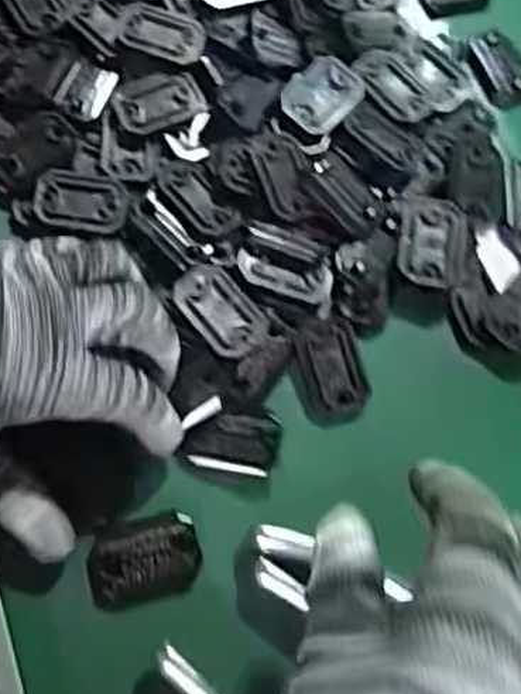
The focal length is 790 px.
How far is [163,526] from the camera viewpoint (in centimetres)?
33.0

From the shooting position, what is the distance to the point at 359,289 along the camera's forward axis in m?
0.370

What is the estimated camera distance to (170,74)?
0.368 metres

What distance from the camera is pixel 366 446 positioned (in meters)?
0.366

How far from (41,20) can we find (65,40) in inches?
0.73

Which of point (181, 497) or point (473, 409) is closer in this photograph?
point (181, 497)

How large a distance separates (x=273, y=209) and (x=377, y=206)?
0.051 meters

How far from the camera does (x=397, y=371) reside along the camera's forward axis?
1.235 ft

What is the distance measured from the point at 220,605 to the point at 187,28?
0.854 ft

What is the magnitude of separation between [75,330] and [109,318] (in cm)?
1.4

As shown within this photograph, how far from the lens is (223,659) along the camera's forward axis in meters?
0.325

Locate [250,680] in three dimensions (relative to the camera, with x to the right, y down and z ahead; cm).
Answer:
(-0.6, 12.2, 32.3)

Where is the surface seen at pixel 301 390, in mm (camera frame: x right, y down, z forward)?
(16, 17, 359)

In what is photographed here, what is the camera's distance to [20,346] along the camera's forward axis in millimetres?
276

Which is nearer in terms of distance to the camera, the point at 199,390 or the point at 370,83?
the point at 199,390

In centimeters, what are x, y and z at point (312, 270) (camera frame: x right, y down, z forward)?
(2.2, -3.6, 36.3)

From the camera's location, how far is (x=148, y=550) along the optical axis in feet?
1.067

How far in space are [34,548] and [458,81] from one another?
295 millimetres

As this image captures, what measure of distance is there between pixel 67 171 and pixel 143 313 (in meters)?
0.101

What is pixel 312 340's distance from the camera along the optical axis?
1.183 ft
